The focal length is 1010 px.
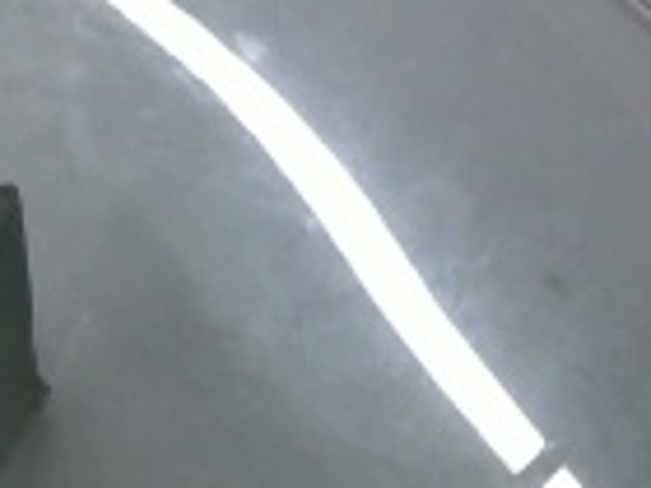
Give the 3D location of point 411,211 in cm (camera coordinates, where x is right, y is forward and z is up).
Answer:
(1.0, 11.5, 0.4)

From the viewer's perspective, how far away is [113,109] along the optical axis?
0.392 feet

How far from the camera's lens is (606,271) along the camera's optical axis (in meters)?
0.112

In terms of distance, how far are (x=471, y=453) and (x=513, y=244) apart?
0.024m

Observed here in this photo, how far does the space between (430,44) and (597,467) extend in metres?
0.054

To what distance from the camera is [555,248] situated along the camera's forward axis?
113 mm

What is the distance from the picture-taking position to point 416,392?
0.106 meters

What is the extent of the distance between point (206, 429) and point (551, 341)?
37 mm

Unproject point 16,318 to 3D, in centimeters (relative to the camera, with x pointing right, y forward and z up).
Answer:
(-2.7, 8.8, -0.6)

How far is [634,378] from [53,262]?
64 millimetres

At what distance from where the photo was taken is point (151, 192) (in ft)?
0.378

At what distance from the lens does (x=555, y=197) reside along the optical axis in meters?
0.116

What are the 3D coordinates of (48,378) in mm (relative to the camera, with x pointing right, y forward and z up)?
(-29, 106, -14)

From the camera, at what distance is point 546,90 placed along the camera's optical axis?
0.122 metres

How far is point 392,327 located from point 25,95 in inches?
2.04

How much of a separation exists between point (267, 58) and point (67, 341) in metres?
0.042

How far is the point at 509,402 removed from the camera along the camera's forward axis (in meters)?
0.106

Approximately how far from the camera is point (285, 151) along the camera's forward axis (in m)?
0.118
